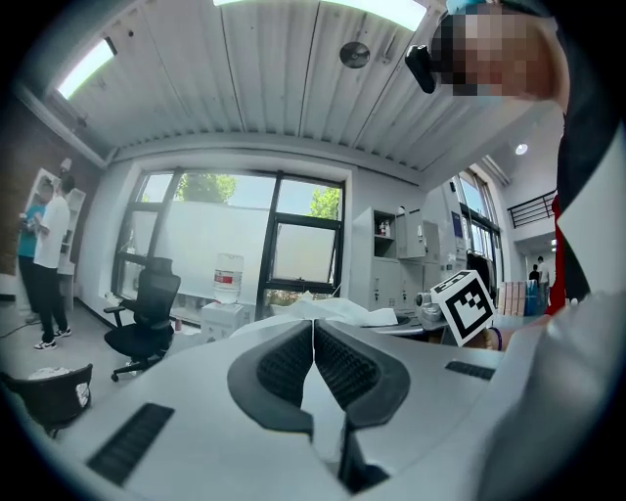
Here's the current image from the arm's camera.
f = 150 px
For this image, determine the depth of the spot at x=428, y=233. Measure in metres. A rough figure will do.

1.45 metres.

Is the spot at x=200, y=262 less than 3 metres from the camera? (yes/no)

Yes.

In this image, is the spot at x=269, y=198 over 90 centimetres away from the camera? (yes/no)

Yes.

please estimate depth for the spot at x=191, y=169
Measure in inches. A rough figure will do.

75 inches.

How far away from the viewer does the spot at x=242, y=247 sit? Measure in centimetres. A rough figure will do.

190 centimetres.

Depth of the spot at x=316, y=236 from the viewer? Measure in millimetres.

2129 millimetres.

